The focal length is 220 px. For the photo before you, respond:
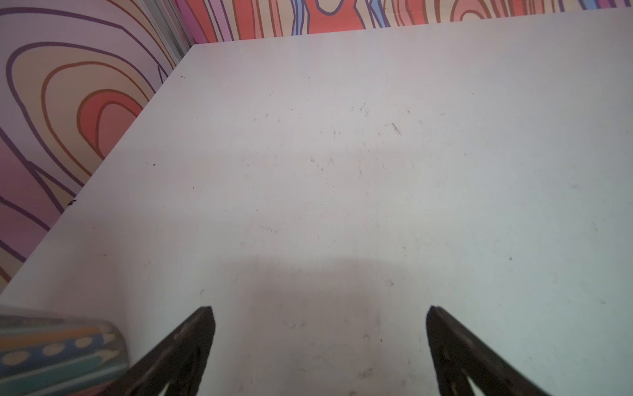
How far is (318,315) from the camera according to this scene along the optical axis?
136 millimetres

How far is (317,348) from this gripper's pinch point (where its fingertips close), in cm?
4.6

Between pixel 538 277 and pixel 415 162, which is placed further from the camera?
pixel 415 162

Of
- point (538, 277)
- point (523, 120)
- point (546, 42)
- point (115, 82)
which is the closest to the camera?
point (538, 277)

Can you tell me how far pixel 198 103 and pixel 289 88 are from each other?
11.7 cm

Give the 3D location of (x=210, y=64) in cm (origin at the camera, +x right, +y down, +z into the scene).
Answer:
(-16.0, -18.4, 33.3)

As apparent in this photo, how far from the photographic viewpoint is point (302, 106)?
253 millimetres

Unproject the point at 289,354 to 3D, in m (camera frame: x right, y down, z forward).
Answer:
(-0.016, 0.086, 0.127)

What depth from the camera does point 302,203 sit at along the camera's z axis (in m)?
0.182

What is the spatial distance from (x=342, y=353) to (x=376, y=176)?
0.402 ft

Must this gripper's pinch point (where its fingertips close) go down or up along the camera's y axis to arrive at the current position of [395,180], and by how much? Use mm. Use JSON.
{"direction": "up", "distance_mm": 62}

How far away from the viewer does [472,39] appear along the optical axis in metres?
0.289

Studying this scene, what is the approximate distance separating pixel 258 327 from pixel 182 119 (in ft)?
0.790

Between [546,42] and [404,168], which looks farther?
[546,42]

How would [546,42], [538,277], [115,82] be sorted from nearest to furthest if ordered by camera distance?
[538,277] → [546,42] → [115,82]

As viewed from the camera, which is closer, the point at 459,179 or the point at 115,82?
the point at 459,179

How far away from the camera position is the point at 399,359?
121mm

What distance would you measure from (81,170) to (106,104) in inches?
3.47

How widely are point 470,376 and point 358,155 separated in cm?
16.0

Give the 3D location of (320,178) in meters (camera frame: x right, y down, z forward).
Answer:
(0.003, -0.014, 0.193)

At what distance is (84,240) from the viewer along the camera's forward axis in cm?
18.7

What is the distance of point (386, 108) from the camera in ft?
0.766

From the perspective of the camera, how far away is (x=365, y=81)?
0.264 m

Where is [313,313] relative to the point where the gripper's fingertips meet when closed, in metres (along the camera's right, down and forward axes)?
(-0.002, 0.019, 0.042)

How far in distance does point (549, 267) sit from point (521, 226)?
27 millimetres

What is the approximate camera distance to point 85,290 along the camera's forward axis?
0.162 m

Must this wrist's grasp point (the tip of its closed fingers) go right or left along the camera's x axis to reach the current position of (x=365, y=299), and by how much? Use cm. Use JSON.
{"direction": "right", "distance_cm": 3.0}
